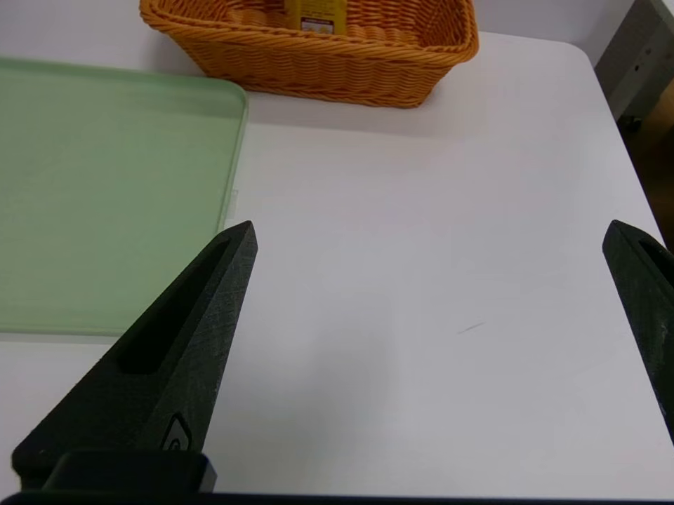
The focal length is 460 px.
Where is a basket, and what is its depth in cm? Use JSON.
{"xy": [377, 65], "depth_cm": 40.8}
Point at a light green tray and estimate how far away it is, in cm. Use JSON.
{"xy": [87, 153], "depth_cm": 38.5}
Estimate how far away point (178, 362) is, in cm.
7.4
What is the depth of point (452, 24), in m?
0.45
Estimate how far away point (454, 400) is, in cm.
31.9
